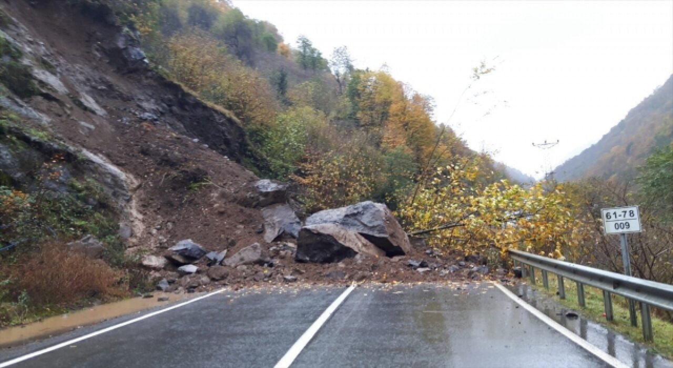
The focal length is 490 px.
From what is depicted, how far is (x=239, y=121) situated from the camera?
1179 inches

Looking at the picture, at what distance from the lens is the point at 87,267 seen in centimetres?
1066

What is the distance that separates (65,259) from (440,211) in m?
11.6

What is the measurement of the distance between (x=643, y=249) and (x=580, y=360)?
29.7 ft

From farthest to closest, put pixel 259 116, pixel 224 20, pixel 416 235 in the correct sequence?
pixel 224 20, pixel 259 116, pixel 416 235

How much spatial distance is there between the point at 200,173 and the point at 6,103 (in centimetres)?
723

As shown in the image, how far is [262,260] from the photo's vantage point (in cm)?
1449

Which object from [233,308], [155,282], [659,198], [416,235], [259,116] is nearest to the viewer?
[233,308]

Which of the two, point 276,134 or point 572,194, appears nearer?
point 572,194

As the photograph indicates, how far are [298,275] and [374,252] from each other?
2.89 m

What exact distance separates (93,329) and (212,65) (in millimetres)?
27238

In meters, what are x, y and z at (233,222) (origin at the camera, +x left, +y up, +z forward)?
(3.84, -1.44, 18.12)

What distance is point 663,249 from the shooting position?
12742mm

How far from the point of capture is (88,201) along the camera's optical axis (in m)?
14.6

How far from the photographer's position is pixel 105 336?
6816 mm

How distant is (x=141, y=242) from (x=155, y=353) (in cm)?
1089

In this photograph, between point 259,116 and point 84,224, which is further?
point 259,116

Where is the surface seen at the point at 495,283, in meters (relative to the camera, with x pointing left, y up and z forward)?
(-3.68, -2.31, 11.27)

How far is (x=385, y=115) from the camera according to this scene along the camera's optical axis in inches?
1804

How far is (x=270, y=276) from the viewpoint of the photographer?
13203 millimetres

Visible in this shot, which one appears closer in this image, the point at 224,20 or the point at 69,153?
the point at 69,153

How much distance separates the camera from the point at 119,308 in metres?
9.81

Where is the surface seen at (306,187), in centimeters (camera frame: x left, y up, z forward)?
(153, -20, 2455)
